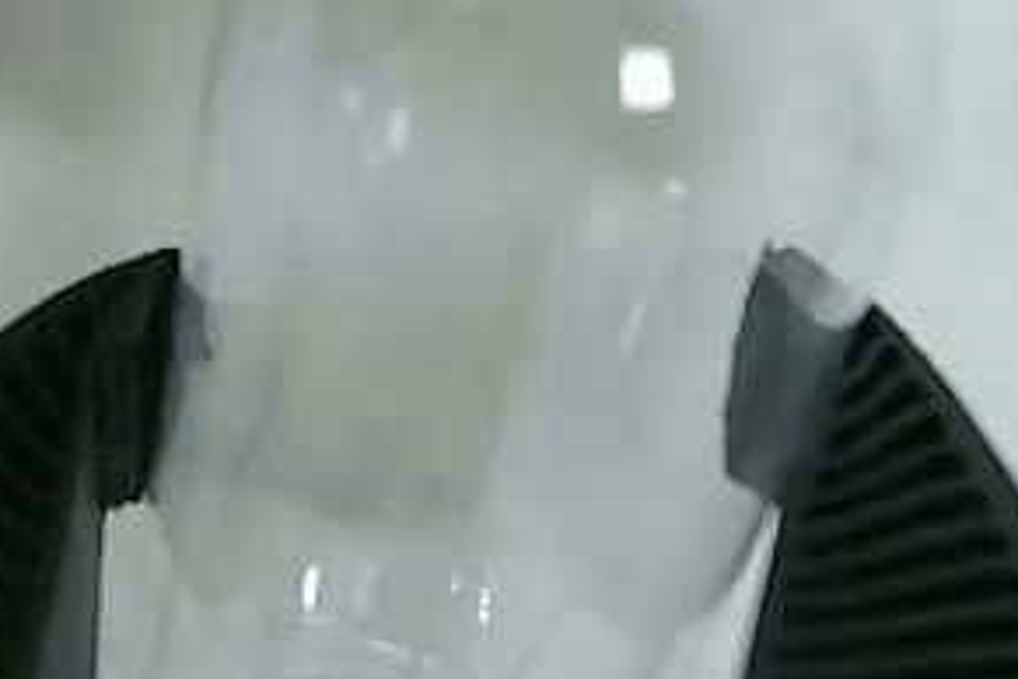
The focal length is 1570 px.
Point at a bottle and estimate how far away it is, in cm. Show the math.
Pixel: (568, 82)
Opposite edges: (200, 179), (869, 270)
Size in pixels = √((869 - 200)² + (270 - 179)²) = 675 px
Real size ≈ 5.6 cm
Depth = focal length × real size / size in pixels = 1570 × 5.6 / 675 = 13.0 cm
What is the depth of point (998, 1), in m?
0.118
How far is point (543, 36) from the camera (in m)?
0.122
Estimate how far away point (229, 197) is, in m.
0.134
